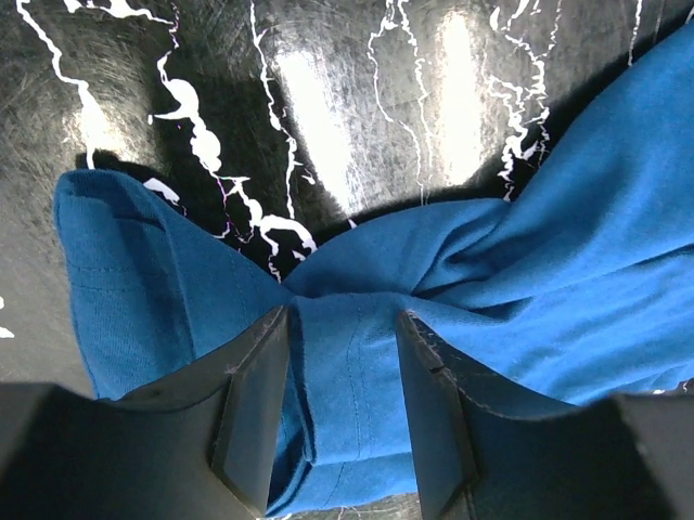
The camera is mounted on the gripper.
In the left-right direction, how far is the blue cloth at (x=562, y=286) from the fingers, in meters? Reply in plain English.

I need to move sideways to line up with the blue cloth at (x=562, y=286), and the move is 0.082 m right.

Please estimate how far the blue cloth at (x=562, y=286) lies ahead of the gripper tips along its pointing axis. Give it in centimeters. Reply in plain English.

The forward offset of the blue cloth at (x=562, y=286) from the gripper's fingertips along the tool axis is 1.4 cm.

